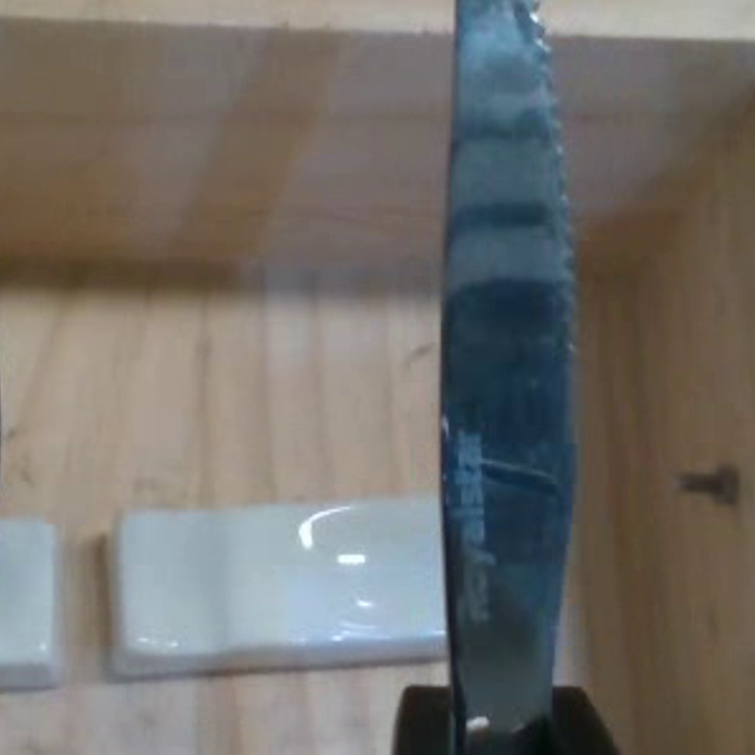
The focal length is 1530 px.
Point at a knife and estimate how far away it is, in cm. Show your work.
Location: (507, 234)
Endpoints: (442, 428), (571, 428)
Span in pixels = 571 - 442 = 129 px
Real span ≈ 1.5 cm
Distance from the camera = focal length × real span / span in pixels = 1530 × 1.5 / 129 = 17.8 cm
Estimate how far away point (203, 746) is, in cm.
31.6
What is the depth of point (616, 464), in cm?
33.9
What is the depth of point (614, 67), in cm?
27.9
